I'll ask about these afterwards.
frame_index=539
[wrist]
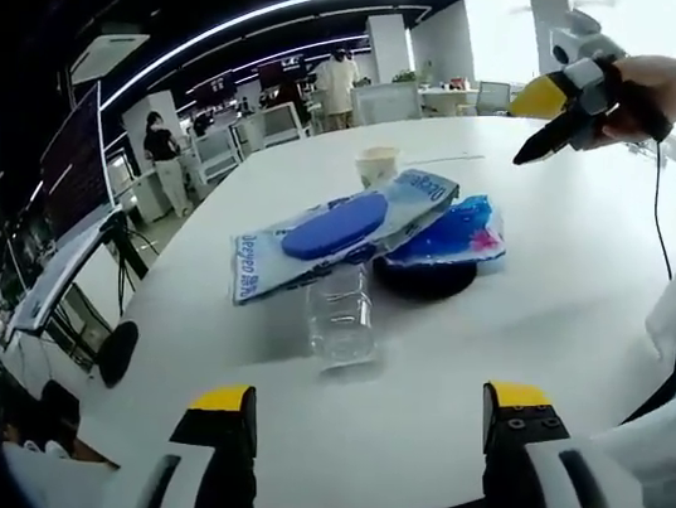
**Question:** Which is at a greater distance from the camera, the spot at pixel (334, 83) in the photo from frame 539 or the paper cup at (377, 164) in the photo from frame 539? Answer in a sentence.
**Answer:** Of the spot at pixel (334, 83) in the photo from frame 539 and the paper cup at (377, 164) in the photo from frame 539, the one farther from the camera is the spot at pixel (334, 83) in the photo from frame 539.

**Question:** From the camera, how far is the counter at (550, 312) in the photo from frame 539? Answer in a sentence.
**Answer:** The counter at (550, 312) in the photo from frame 539 sits 18.4 cm from the camera.

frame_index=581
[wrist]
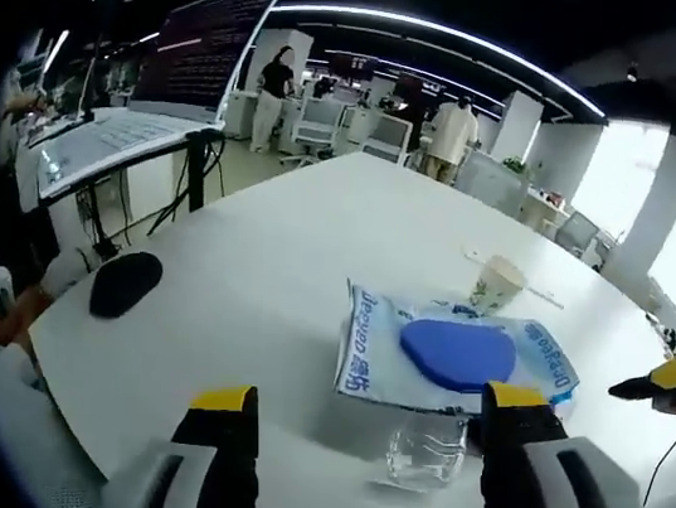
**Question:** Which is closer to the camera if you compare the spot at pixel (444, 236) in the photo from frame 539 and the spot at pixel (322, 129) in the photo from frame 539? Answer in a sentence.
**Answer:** Between the spot at pixel (322, 129) in the photo from frame 539 and the spot at pixel (444, 236) in the photo from frame 539, the nearer to the camera turns out to be the spot at pixel (444, 236) in the photo from frame 539.

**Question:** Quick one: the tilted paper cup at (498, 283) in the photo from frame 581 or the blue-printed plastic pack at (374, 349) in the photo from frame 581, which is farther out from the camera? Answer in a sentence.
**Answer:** Looking at the blue-printed plastic pack at (374, 349) in the photo from frame 581 and the tilted paper cup at (498, 283) in the photo from frame 581, the one further back is the tilted paper cup.

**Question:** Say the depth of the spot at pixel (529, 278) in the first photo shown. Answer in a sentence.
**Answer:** Relative to the camera, the spot at pixel (529, 278) in the first photo shown sits at a depth of 22.4 cm.

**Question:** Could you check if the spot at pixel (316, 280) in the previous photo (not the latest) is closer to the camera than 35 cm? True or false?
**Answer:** True

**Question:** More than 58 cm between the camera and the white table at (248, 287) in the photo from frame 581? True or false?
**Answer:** False

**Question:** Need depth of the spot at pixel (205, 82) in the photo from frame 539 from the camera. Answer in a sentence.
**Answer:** The spot at pixel (205, 82) in the photo from frame 539 appears at a camera distance of 266.6 cm.

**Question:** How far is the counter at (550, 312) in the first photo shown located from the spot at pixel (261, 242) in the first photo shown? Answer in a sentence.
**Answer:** Going straight from the counter at (550, 312) in the first photo shown to the spot at pixel (261, 242) in the first photo shown covers 29.3 cm.

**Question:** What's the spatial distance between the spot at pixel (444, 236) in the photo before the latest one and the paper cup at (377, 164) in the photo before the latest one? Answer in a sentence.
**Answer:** A string stretched from the spot at pixel (444, 236) in the photo before the latest one to the paper cup at (377, 164) in the photo before the latest one would measure 15.1 cm.

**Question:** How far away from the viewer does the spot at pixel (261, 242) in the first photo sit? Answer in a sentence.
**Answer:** The z-distance from the camera to the spot at pixel (261, 242) in the first photo is 26.5 cm.

